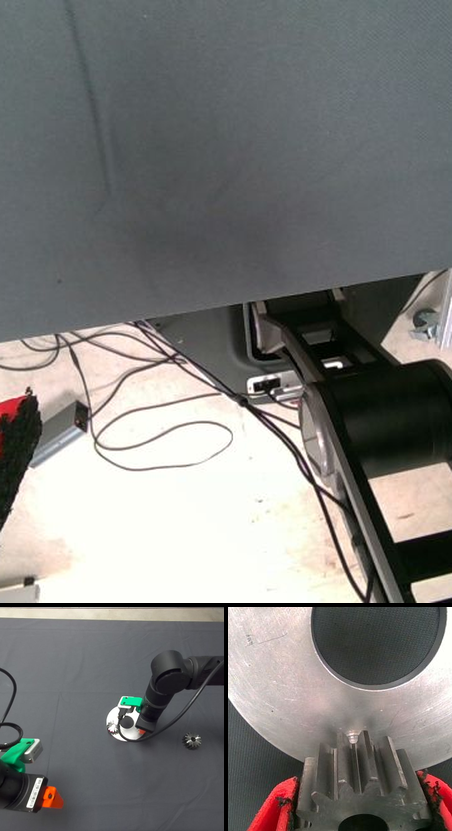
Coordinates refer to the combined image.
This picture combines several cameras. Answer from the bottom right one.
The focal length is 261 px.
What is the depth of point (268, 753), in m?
0.132
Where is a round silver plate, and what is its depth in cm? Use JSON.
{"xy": [276, 689], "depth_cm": 11.2}
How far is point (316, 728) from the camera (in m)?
0.118
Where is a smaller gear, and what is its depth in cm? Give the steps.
Pixel: (362, 821)
Endpoints: (298, 804), (426, 799)
Size in pixels = sqrt((426 - 298)^2 + (804 - 799)^2) = 128 px
True size: about 3.7 cm
Distance = focal length * true size / size in pixels = 261 * 3.7 / 128 = 7.5 cm
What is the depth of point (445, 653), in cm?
10.4
